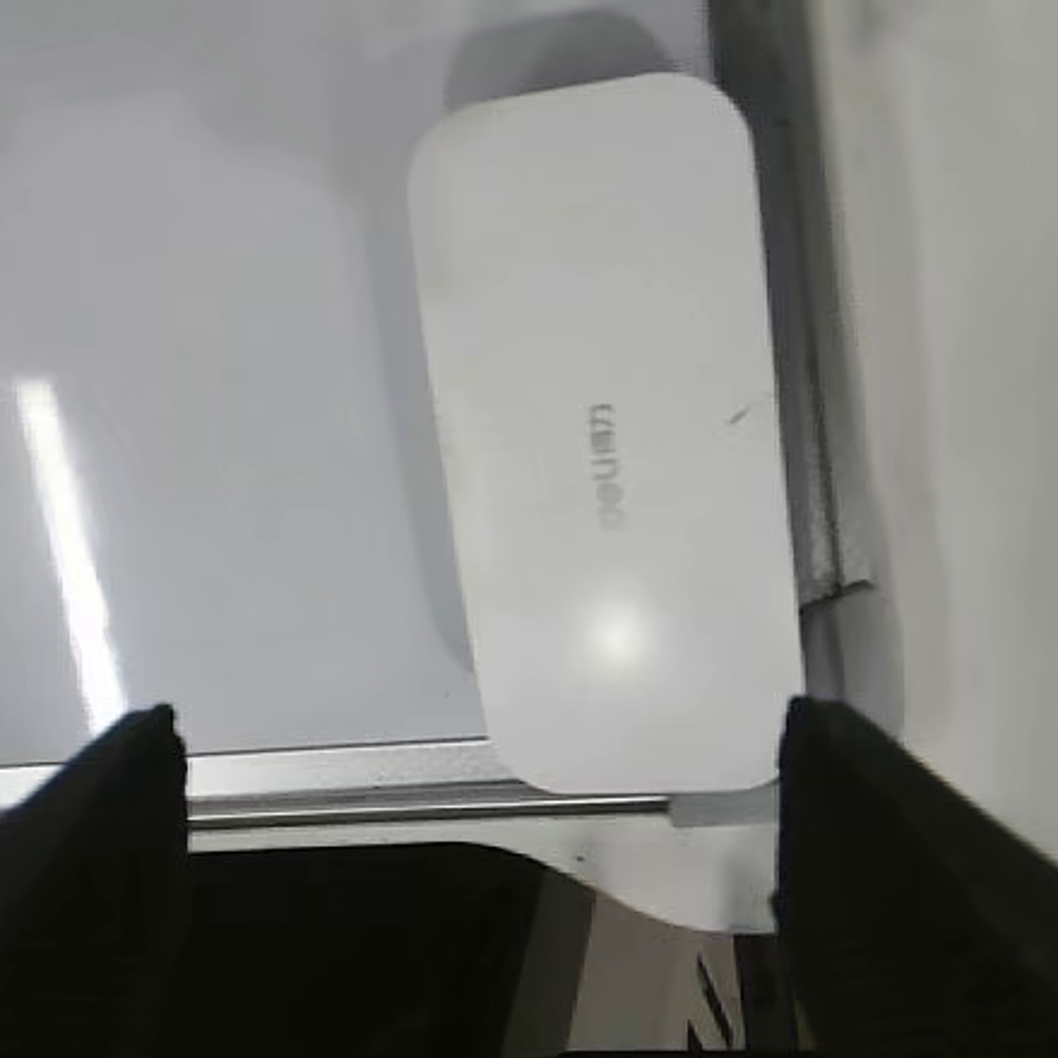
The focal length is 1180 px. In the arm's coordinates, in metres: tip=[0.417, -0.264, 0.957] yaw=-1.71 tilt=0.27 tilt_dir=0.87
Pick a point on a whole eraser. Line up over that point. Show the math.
Whole eraser: at (602, 434)
Going straight down, the gripper lands at: (592, 523)
Gap right in the picture ≈ 0.001 m
Gap up in the picture ≈ 0.016 m
Picture right, in the arm's axes = (cos(yaw), sin(yaw)) = (cos(-1.71), sin(-1.71)) = (-0.139, -0.990)
Picture up, in the arm's axes = (-sin(yaw), cos(yaw)) = (0.990, -0.139)
Move = gap right * picture right + gap up * picture up = 0.001 * (-0.139, -0.990) + 0.016 * (0.990, -0.139) = (0.016, -0.003) m
New position = tip + move = (0.417, -0.264) + (0.016, -0.003) = (0.433, -0.267) m
Distance to move = sqrt(0.016^2 + (-0.003)^2) = 0.016 m
Already lined up (within 0.02 m)? 0.016 < 0.02, so yes
